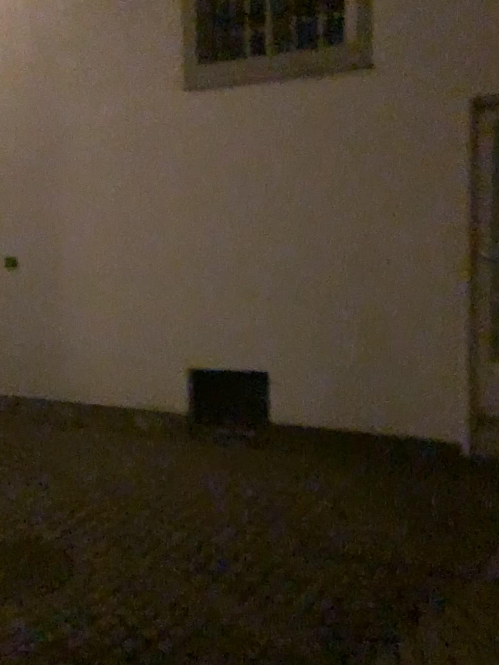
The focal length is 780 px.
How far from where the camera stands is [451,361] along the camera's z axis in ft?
15.1

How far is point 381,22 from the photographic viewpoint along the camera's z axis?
4588mm

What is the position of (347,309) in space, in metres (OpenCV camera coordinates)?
(0.61, -0.14, 4.82)

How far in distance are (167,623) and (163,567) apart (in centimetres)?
52

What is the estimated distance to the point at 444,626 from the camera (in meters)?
2.98

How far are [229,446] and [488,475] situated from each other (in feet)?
5.13

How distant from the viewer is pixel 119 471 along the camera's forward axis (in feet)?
15.4

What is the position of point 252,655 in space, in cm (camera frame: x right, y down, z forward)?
(1, 115, 279)

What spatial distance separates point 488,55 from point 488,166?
619 mm

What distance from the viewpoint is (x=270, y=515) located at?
404cm

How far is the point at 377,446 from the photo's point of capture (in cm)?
481

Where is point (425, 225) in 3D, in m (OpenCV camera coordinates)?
(1.03, -0.63, 4.59)

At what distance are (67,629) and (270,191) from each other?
116 inches

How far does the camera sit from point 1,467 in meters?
4.77

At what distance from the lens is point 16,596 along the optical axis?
10.7ft

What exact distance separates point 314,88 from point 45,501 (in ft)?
9.50

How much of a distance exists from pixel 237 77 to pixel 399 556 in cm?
306

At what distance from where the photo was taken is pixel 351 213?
475 cm
